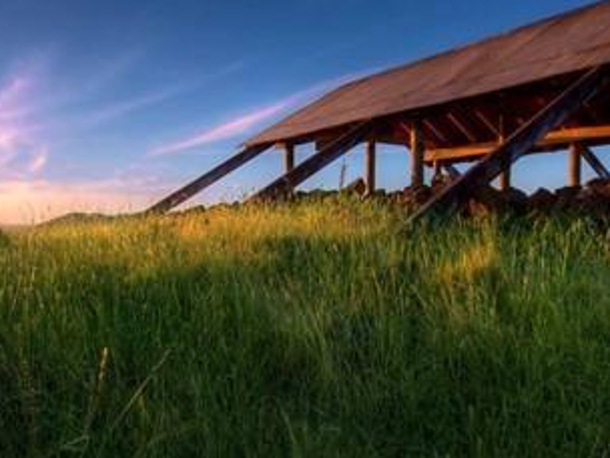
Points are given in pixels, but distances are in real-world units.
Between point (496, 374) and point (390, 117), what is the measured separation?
27.8 ft

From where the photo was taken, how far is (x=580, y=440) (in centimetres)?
215

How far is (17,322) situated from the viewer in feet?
8.41

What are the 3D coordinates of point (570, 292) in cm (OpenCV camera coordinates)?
(159, 39, 347)

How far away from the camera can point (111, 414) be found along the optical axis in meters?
2.03

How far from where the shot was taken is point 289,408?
2.27m

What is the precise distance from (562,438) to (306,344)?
1.13m

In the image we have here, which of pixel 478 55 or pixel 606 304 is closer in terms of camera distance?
pixel 606 304

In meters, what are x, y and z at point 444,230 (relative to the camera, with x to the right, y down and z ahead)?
(1.30, 0.02, 5.32)

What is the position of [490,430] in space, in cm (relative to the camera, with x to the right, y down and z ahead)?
(71, 79, 218)

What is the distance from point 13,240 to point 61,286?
2000 millimetres

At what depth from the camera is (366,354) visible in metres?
2.84

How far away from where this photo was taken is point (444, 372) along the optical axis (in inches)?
103

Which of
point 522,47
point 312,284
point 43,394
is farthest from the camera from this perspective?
point 522,47

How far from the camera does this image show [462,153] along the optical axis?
15.5m

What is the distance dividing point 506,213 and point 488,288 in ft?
9.02

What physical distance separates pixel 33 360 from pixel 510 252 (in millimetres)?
3703

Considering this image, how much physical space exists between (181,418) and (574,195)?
5.54 metres

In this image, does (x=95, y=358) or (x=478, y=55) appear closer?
(x=95, y=358)

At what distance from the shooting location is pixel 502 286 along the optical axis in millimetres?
3642

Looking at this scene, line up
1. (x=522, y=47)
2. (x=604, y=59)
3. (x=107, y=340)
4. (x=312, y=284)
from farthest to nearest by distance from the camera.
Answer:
(x=522, y=47), (x=604, y=59), (x=312, y=284), (x=107, y=340)

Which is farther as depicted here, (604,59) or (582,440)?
(604,59)

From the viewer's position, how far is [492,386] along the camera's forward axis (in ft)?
8.27
